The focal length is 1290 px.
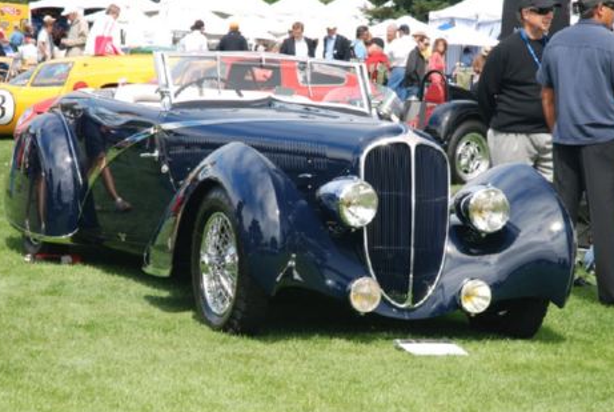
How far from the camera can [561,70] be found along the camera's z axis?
8.07 m

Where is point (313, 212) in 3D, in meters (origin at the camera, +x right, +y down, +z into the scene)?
(0.03, 0.03, 6.48)

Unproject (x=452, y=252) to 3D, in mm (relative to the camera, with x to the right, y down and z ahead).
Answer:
(766, 246, 6769)

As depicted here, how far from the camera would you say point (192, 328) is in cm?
675

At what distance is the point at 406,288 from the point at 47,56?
74.1ft

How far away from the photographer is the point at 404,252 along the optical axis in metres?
6.64

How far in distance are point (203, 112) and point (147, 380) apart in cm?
273

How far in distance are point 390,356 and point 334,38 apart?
17541mm

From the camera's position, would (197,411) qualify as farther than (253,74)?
No

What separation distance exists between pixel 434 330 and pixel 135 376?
207cm

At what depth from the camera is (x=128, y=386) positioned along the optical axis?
5.45 meters

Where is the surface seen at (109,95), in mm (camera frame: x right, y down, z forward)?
(-1406, -788, 9180)

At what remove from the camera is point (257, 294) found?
21.0ft

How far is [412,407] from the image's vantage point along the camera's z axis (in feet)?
17.3

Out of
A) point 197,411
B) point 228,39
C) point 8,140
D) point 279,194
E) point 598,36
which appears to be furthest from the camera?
point 228,39

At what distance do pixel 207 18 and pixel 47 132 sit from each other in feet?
105

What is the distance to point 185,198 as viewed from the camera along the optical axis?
23.1 feet

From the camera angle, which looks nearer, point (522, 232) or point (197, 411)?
point (197, 411)

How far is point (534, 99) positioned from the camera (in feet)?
29.4

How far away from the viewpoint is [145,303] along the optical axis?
755 centimetres

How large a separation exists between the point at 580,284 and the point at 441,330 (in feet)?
7.04

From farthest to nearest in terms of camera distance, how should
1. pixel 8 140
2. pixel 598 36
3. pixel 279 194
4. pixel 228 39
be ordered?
pixel 228 39 > pixel 8 140 > pixel 598 36 > pixel 279 194

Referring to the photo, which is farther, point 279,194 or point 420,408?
point 279,194
